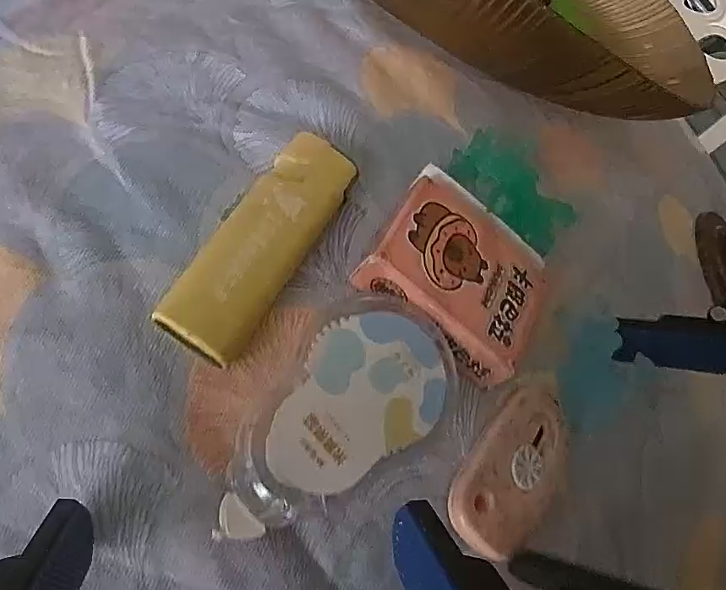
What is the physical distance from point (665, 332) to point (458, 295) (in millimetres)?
81

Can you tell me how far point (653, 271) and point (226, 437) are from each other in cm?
22.4

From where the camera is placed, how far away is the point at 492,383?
0.16m

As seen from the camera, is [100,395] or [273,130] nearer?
[100,395]

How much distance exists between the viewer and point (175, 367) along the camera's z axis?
126 mm

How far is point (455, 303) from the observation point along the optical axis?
0.15m

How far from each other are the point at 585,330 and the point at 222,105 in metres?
0.16

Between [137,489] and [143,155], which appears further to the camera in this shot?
[143,155]

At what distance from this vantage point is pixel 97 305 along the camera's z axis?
0.12 metres

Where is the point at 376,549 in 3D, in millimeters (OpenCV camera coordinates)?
(6, 69, 131)

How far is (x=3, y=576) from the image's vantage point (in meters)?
0.07

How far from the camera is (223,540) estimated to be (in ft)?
0.38

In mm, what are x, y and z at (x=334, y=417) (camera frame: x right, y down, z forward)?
(-7, 30, 124)

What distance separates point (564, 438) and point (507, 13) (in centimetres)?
14.0

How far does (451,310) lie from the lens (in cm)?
14.7

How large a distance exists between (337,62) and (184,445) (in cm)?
15.5

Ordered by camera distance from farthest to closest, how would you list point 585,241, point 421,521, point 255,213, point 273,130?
point 585,241, point 273,130, point 255,213, point 421,521

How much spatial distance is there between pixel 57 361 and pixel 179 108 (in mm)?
92

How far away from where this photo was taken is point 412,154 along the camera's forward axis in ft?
0.63

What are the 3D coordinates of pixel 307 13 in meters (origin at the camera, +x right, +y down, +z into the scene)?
(-0.017, -0.123, 0.202)

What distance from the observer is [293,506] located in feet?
0.37

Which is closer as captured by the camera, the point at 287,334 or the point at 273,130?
the point at 287,334

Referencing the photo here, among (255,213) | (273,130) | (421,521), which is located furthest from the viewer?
(273,130)
